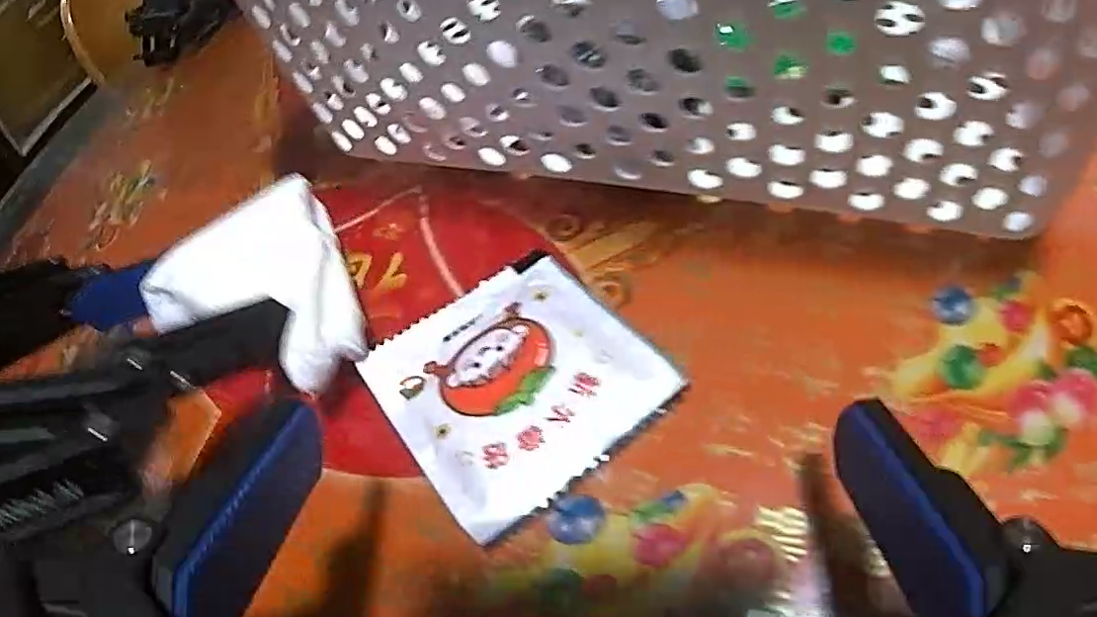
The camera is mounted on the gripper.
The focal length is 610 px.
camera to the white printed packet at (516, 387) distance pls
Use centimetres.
About 15.3cm

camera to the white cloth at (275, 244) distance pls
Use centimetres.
About 16.8cm

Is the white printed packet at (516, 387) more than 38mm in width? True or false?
True

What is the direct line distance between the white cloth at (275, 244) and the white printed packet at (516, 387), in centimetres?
About 8.5cm

